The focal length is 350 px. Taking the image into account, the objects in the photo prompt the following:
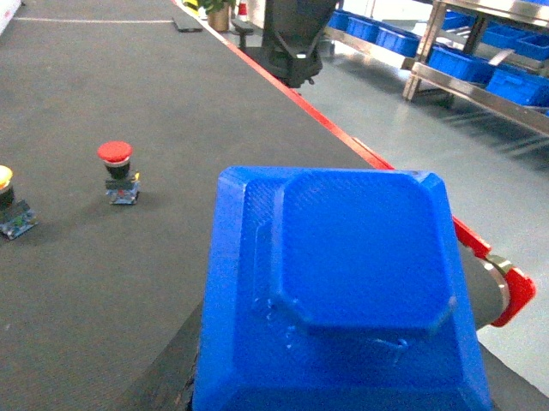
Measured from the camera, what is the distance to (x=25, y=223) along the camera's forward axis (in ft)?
1.31

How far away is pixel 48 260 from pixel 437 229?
42.7cm

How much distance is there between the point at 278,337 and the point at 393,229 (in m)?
0.03

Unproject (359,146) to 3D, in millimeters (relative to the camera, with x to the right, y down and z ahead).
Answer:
(151, -133, 675)

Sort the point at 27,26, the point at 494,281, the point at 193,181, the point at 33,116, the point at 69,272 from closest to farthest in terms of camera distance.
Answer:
the point at 69,272, the point at 494,281, the point at 193,181, the point at 33,116, the point at 27,26

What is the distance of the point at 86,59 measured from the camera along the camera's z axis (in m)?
0.89

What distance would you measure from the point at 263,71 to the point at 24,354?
0.85 m

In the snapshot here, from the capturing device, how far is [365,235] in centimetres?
6.1

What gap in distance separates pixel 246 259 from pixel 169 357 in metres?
0.03

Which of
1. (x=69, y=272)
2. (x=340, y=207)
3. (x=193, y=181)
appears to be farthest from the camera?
(x=193, y=181)

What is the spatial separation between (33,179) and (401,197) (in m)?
0.56

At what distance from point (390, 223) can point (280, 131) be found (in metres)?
0.65

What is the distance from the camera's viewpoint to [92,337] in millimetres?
315

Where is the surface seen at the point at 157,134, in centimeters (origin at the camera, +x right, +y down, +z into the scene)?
(-22.5, -14.5, 62.6)

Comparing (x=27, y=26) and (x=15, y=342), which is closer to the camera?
(x=15, y=342)

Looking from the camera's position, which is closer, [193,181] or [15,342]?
[15,342]

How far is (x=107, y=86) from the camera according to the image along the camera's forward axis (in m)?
0.77

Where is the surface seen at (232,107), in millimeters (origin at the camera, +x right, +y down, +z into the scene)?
(-109, -235, 757)

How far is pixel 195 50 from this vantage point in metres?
1.03

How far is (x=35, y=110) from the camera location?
64.8 cm

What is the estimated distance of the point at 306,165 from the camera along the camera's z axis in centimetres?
59.8

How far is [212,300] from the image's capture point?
0.06 m
